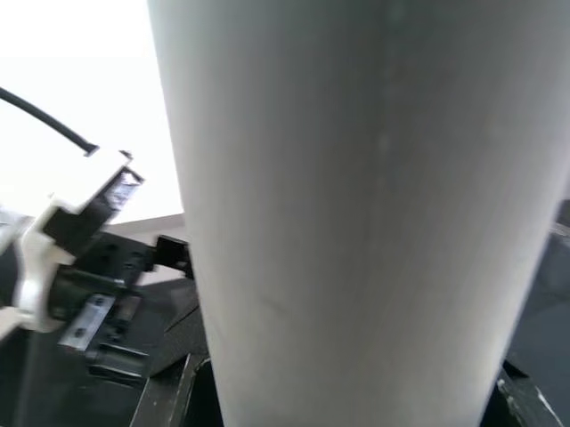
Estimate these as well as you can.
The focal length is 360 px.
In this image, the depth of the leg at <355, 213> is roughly 1.8 inches.
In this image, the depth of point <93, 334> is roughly 7.7 inches.
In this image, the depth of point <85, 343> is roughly 7.5 inches.
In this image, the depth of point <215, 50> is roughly 1.7 inches.
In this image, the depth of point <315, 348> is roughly 2.2 inches.
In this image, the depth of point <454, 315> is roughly 2.1 inches.
